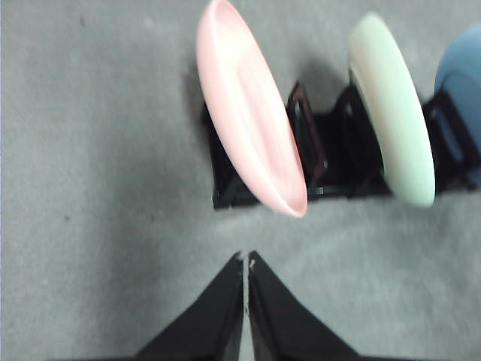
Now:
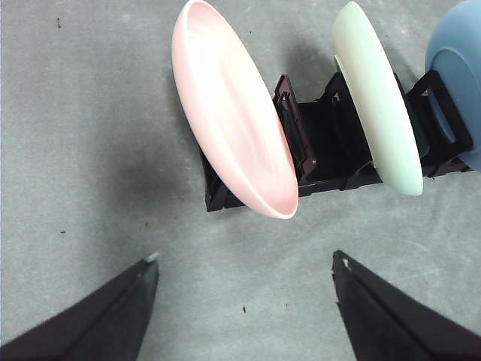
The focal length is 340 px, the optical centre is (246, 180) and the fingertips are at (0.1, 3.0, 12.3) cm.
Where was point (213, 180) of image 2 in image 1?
[222, 180]
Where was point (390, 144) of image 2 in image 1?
[404, 148]
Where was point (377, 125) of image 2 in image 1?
[393, 132]
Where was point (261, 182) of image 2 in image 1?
[274, 179]
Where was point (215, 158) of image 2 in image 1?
[234, 151]
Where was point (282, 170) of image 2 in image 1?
[291, 173]
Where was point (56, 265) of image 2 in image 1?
[58, 250]
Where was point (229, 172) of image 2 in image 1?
[248, 166]
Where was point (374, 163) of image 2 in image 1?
[385, 172]
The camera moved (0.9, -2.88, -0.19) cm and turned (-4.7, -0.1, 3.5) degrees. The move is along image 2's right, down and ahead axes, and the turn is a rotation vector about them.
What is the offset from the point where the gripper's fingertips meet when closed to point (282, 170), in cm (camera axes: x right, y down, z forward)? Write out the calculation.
Match in image 1: (291, 173)
Lens distortion: small
Without the rotation = (291, 173) rotated by (4.7, 0.1, -3.5) degrees = (290, 142)
Parallax in y = 142 - 170 = -28 px
Pixels from centre = 142 - 180 = -38 px
Depth = (focal length × move down - pixels from centre × move ahead) / parallax = (340 × (-2.88) - (-38) × (-0.19)) / (-28) = (-979.2 - 7.22) / (-28) = -986.42 / (-28) = 35.2 cm
Right of the camera = (x - centre x) × depth / focal length = (282 - 246) × 35.2 / 340 = 3.7 cm
Down from the camera = (y - centre y) × depth / focal length = (170 - 180) × 35.2 / 340 = -1.0 cm
Offset = (right, down, depth) - fingertips = (3.7, -1.0, 35.2) - (0.1, 3.0, 12.3) = (3.6, -4.0, 22.9) cm
Is that point where the fingertips would close? no
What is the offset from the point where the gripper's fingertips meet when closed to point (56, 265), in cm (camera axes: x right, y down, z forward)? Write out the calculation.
Match in image 1: (58, 250)
Lens distortion: small
Without the rotation = (58, 250) rotated by (4.7, 0.1, -3.5) degrees = (65, 232)
Parallax in y = 232 - 265 = -33 px
Pixels from centre = 232 - 180 = 52 px
Depth = (focal length × move down - pixels from centre × move ahead) / parallax = (340 × (-2.88) - 52 × (-0.19)) / (-33) = (-979.2 - (-9.88)) / (-33) = -969.32 / (-33) = 29.4 cm
Right of the camera ≈ -16.2 cm
Down from the camera ≈ 7.2 cm
Offset = (right, down, depth) - fingertips = (-16.2, 7.2, 29.4) - (0.1, 3.0, 12.3) = (-16.3, 4.2, 17.1) cm
Is that point where the fingertips would close? no
